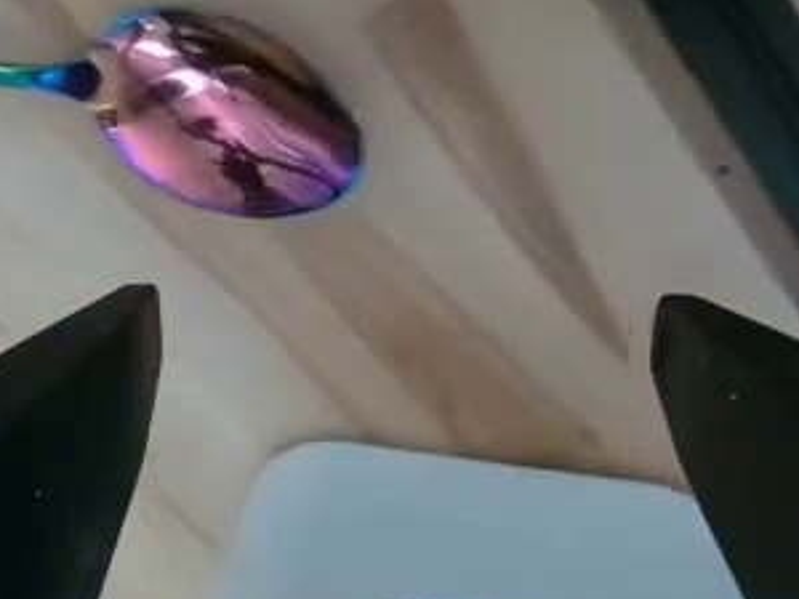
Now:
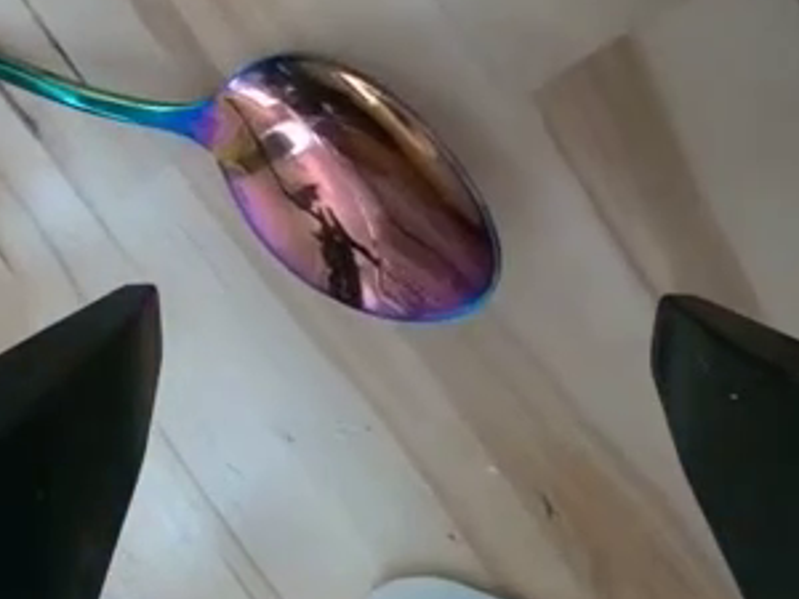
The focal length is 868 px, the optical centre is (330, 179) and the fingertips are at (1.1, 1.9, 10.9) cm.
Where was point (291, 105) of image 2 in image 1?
[185, 54]
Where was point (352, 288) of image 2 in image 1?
[255, 198]
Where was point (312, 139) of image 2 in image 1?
[207, 81]
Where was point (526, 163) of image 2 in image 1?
[362, 79]
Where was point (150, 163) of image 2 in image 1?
[18, 122]
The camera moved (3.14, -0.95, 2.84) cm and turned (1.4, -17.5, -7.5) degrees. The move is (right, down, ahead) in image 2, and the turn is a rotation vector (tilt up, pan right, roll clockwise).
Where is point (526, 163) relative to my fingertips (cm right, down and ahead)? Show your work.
Same point in image 1: (362, 79)
Lens distortion: small
With the camera's turn undone = (362, 79) rotated by (-1.4, 17.5, 7.5) degrees = (651, 118)
Disparity in x = 651 - 526 = 125 px
Pixels from centre = 651 - 330 = 321 px
Depth = (focal length * move right - pixels from centre * move ahead) / disparity = (868 * 3.14 - 321 * 2.84) / 125 = (2725.52 - 911.64) / 125 = 1813.88 / 125 = 14.5 cm
Right of the camera = (x - centre x) * depth / focal length = (526 - 330) * 14.5 / 868 = 3.3 cm
Down from the camera = (y - centre y) * depth / focal length = (163 - 179) * 14.5 / 868 = -0.3 cm
From the fingertips = (right, down, depth) - fingertips = (3.3, -0.3, 14.5) - (1.1, 1.9, 10.9) = (2.2, -2.2, 3.6) cm
Between the fingers? no
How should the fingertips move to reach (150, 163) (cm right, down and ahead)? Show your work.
Same point in image 1: (18, 122)
Lens distortion: small
With the camera's turn undone = (18, 122) rotated by (-1.4, 17.5, 7.5) degrees = (303, 125)
Disparity in x = 303 - 150 = 153 px
Pixels from centre = 303 - 330 = -27 px
Depth = (focal length * move right - pixels from centre * move ahead) / disparity = (868 * 3.14 - (-27) * 2.84) / 153 = (2725.52 - (-76.68)) / 153 = 2802.2 / 153 = 18.3 cm
Right of the camera = (x - centre x) * depth / focal length = (150 - 330) * 18.3 / 868 = -3.8 cm
Down from the camera = (y - centre y) * depth / focal length = (163 - 179) * 18.3 / 868 = -0.3 cm
From the fingertips = (right, down, depth) - fingertips = (-3.8, -0.3, 18.3) - (1.1, 1.9, 10.9) = (-4.9, -2.2, 7.4) cm
Between the fingers? no
